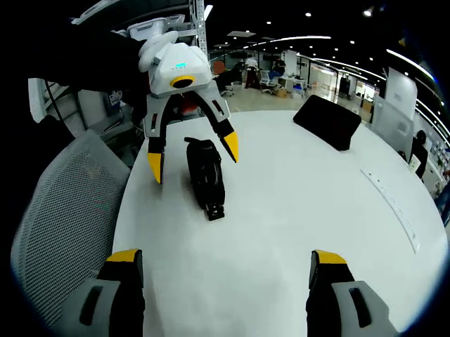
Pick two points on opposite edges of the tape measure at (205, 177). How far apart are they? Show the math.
True span ≈ 4.7 cm
Endpoints: (191, 179), (222, 175)
Apparent span = √((222 - 191)² + (179 - 175)²) = 31 px
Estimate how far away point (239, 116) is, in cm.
55.1
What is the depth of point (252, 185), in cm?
26.4
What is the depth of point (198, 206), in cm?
23.9
